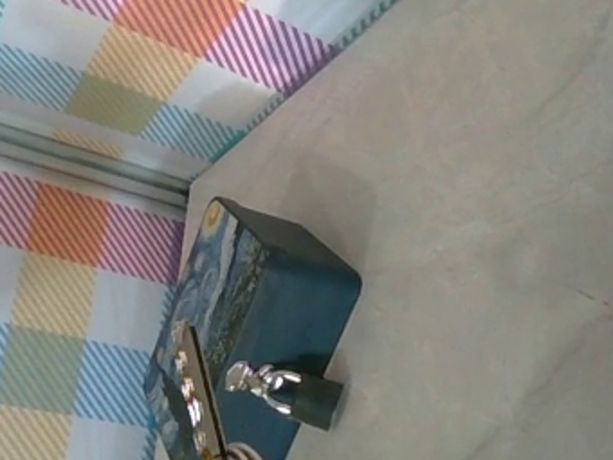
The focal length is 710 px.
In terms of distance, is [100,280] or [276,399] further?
[100,280]

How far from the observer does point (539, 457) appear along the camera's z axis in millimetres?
322

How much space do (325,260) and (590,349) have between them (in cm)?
19.8

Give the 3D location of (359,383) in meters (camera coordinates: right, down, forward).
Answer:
(0.033, 0.097, 0.450)

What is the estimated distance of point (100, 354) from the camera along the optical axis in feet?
2.596

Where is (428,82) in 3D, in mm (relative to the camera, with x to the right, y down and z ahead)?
(77, -95, 475)

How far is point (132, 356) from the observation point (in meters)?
0.813

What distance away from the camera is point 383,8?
58.1cm

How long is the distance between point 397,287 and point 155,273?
483 mm

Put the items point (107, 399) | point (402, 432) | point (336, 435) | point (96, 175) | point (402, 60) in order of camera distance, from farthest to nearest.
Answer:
point (96, 175), point (107, 399), point (402, 60), point (336, 435), point (402, 432)

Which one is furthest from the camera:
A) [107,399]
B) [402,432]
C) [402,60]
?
[107,399]

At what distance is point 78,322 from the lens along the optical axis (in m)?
0.789

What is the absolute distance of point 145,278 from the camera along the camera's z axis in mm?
851

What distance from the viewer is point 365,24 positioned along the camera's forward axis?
0.601 meters

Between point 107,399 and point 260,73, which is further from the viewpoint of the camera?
point 107,399

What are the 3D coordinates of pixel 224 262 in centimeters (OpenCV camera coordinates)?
(-5.8, 2.3, 49.1)

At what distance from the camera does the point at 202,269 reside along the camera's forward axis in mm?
522

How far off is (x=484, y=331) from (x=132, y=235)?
57.8cm

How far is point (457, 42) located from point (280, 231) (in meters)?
0.170

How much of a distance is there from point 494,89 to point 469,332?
0.140m

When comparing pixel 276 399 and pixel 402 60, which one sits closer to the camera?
pixel 276 399

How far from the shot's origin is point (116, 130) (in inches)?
30.86

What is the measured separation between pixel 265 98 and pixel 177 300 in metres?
0.252
